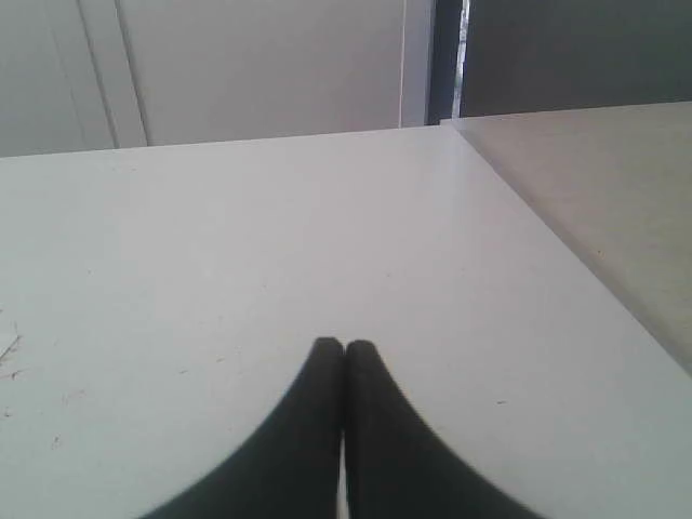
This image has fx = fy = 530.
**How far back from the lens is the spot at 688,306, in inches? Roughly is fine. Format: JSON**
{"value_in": 15}

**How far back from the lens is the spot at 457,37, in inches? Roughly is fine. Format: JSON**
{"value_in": 34}

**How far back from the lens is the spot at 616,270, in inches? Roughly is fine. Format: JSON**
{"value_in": 16}

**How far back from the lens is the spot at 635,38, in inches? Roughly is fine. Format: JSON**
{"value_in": 36}

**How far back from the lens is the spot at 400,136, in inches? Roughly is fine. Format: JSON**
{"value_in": 26}

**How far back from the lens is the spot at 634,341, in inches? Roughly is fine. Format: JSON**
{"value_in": 13}

